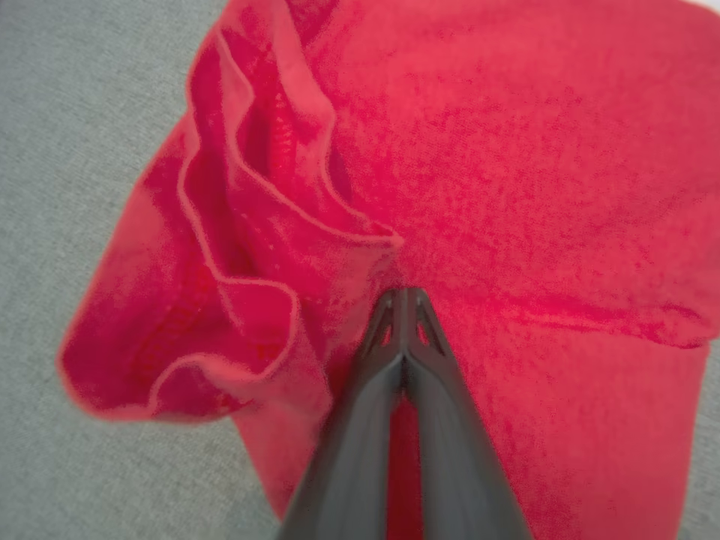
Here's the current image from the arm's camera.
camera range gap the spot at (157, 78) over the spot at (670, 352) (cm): 5.3
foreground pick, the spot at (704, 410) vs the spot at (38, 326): spot at (704, 410)
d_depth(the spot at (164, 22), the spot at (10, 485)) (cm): 3.6
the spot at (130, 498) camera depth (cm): 12.7
